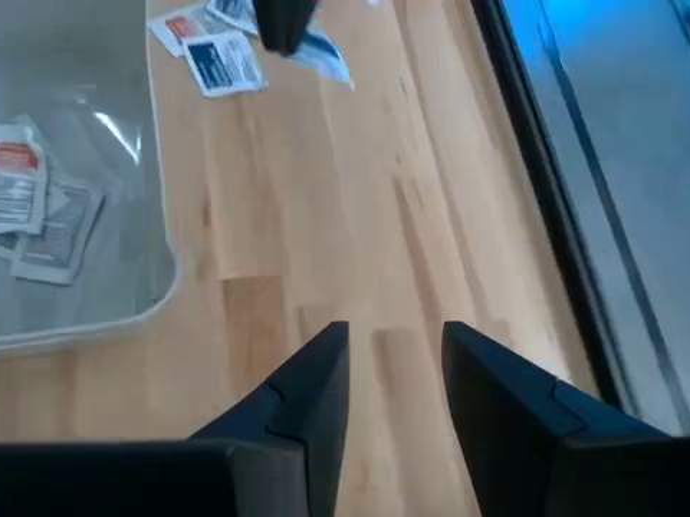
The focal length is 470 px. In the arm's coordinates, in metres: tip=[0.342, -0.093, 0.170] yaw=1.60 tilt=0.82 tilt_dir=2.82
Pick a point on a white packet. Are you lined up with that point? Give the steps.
White packet: pixel (12, 178)
Spot straight below the gripper: (265, 405)
Error right in the picture: about -0.148 m
Error up in the picture: about 0.108 m
Picture right, in the arm's axes = (cos(yaw), sin(yaw)) = (cos(1.60), sin(1.60)) = (-0.029, 1.000)
Picture up, in the arm's axes = (-sin(yaw), cos(yaw)) = (-1.000, -0.029)
Move = error right * picture right + error up * picture up = -0.148 * (-0.029, 1.000) + 0.108 * (-1.000, -0.029) = (-0.104, -0.151) m
New position = tip + move = (0.342, -0.093) + (-0.104, -0.151) = (0.238, -0.244) m
Length of the move = sqrt((-0.104)^2 + (-0.151)^2) = 0.183 m
Lined up (within 0.02 m)? 0.183 >= 0.02, so no
